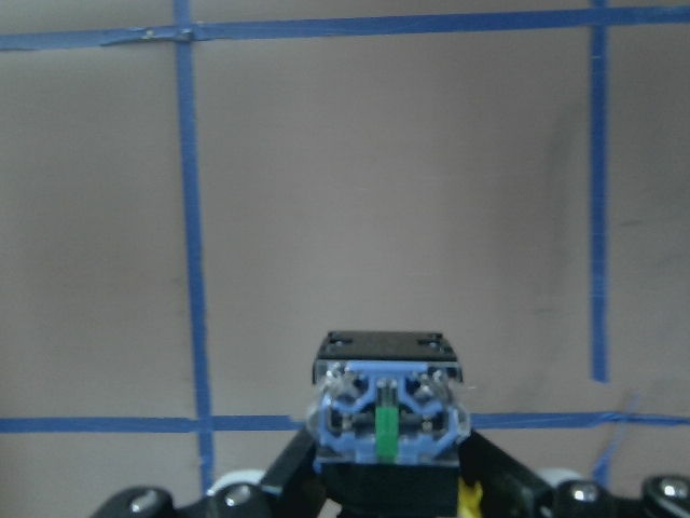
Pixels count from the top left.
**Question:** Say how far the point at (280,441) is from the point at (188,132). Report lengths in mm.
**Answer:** 198 mm

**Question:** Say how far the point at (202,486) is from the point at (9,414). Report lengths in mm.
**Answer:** 133 mm

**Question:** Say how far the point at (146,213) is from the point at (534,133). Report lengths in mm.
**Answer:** 236 mm

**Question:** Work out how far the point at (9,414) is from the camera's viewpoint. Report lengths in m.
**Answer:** 0.320 m

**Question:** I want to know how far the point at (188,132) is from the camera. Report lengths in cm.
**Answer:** 30.0 cm

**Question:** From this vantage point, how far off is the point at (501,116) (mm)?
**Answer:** 291 mm

